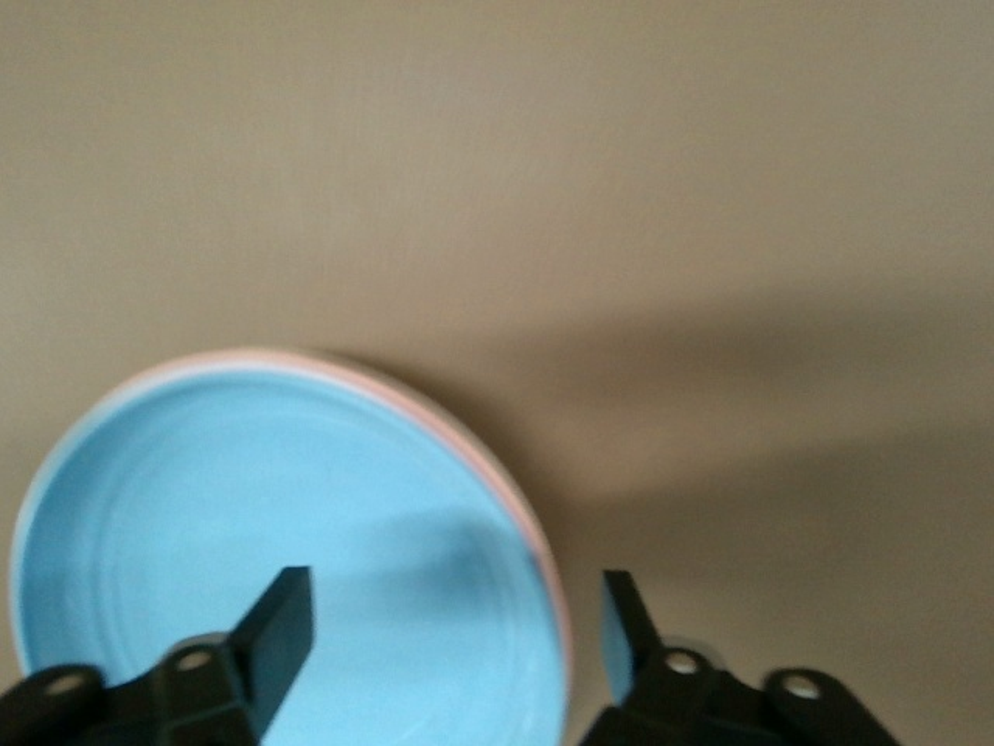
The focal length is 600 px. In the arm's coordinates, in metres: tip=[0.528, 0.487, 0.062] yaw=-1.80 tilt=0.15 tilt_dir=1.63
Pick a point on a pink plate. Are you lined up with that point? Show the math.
Pink plate: at (494, 468)
Spot straight below the gripper: (484, 533)
Error right in the image ≈ 0.003 m
Error up in the image ≈ 0.022 m
Image right, in the arm's axes = (cos(yaw), sin(yaw)) = (cos(-1.80), sin(-1.80)) = (-0.227, -0.974)
Image up, in the arm's axes = (-sin(yaw), cos(yaw)) = (0.974, -0.227)
Move = error right × image right + error up × image up = 0.003 × (-0.227, -0.974) + 0.022 × (0.974, -0.227) = (0.021, -0.008) m
Goal = tip + move = (0.528, 0.487) + (0.021, -0.008) = (0.549, 0.479) m
Distance to move = √(0.021² + (-0.008)²) = 0.022 m
Lined up (within 0.02 m)? 0.022 ≥ 0.02, so no
